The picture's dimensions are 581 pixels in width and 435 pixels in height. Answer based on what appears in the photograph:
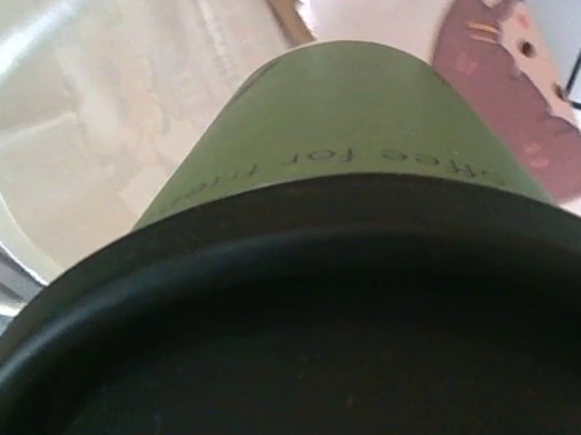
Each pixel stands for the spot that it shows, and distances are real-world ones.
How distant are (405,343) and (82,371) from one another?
0.035 meters

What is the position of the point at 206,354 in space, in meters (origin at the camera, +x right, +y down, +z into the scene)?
(-0.008, 0.013, 0.058)

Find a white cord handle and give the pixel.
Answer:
(25, 42)

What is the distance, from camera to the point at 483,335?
0.185 ft

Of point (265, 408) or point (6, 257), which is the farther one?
point (6, 257)

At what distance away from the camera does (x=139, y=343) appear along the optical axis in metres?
0.063

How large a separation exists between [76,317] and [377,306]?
0.095ft

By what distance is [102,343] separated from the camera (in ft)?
0.206

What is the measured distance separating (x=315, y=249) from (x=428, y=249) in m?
0.010

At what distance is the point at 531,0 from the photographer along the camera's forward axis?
0.383 metres

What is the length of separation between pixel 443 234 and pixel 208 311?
0.024 metres

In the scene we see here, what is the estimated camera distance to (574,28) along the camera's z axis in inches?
14.59

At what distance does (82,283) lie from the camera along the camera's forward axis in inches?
2.43

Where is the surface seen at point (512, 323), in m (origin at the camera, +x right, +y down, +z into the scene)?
(0.022, 0.011, 0.058)

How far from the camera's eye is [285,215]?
5.7 cm

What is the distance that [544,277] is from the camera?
5.7cm

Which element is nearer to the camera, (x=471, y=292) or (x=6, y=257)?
(x=471, y=292)

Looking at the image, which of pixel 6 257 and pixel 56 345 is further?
pixel 6 257
